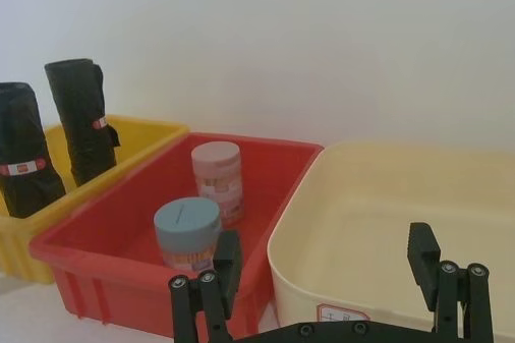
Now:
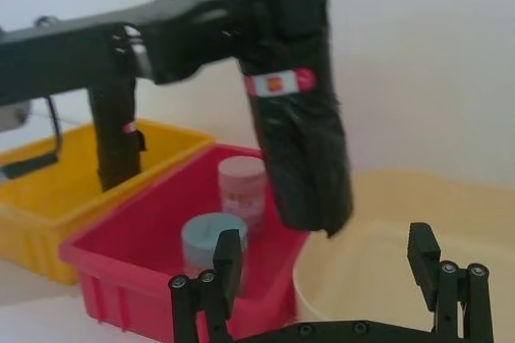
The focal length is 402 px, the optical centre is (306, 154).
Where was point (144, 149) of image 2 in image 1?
[117, 144]
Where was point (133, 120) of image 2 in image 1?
[103, 116]
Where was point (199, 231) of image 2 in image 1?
[172, 216]
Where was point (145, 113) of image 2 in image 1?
[114, 109]
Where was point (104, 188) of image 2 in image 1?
[77, 185]
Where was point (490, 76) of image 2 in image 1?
[455, 43]
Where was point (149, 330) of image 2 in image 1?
[130, 320]
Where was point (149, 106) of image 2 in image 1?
[119, 101]
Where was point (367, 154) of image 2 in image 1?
[342, 131]
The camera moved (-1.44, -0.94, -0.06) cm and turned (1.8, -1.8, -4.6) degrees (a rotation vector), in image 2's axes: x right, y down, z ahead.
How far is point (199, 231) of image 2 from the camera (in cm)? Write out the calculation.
Same point in image 1: (172, 216)
Lens distortion: small
Without the rotation = (172, 216) rotated by (-1.8, 1.8, 4.6) degrees = (180, 218)
Parallax in x = 180 − 199 = -19 px
Pixels from centre = 180 − 306 = -126 px
Depth = (focal length × move right − pixels from centre × move ahead) / parallax = (402 × (-1.44) − (-126) × (-0.06)) / (-19) = (-578.88 − 7.56) / (-19) = -586.44 / (-19) = 30.9 cm
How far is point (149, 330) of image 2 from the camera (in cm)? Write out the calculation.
Same point in image 1: (130, 320)
Lens distortion: small
Without the rotation = (130, 320) rotated by (-1.8, 1.8, 4.6) degrees = (130, 318)
Parallax in x = 130 − 149 = -19 px
Pixels from centre = 130 − 306 = -176 px
Depth = (focal length × move right − pixels from centre × move ahead) / parallax = (402 × (-1.44) − (-176) × (-0.06)) / (-19) = (-578.88 − 10.56) / (-19) = -589.44 / (-19) = 31.0 cm
